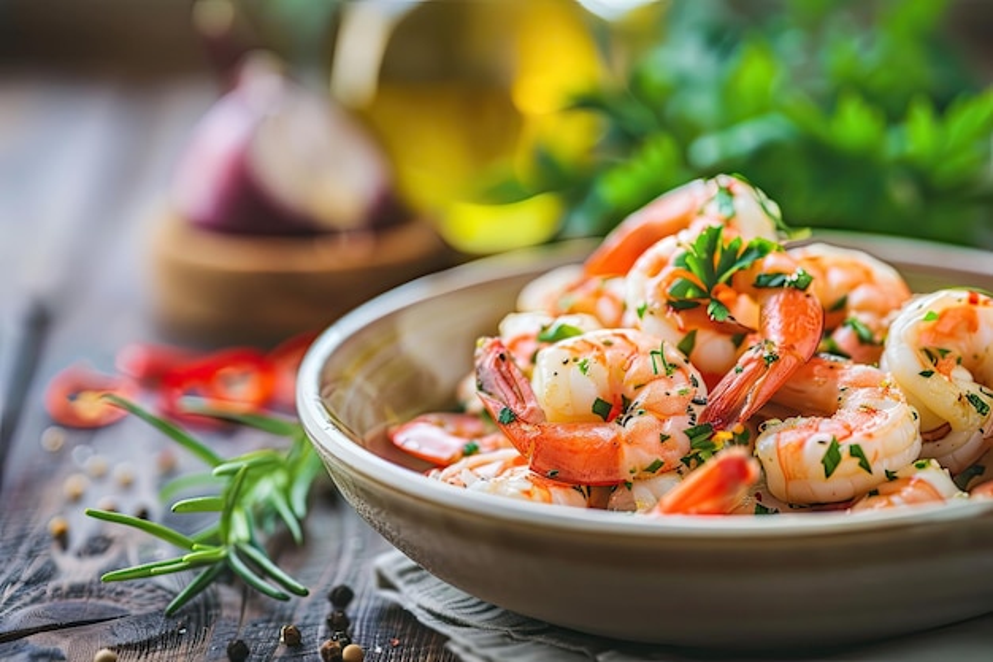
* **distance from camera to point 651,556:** 42.4 cm
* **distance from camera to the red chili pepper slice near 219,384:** 66.2 cm
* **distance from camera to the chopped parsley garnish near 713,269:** 48.9 cm
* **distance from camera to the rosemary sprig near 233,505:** 52.6 cm
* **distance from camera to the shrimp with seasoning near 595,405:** 47.2 cm
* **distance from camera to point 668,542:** 42.1 cm
